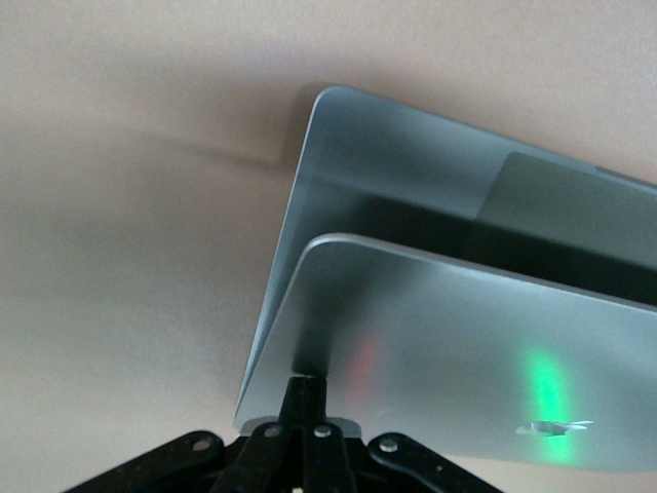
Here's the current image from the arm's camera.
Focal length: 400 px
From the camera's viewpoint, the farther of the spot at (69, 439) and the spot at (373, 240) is the spot at (69, 439).
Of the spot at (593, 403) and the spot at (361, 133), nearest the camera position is the spot at (361, 133).
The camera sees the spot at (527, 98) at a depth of 16 centimeters.
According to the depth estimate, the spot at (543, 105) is 16 centimeters from the camera.
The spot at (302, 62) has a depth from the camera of 15 centimeters.
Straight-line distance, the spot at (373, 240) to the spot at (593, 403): 17 centimeters.
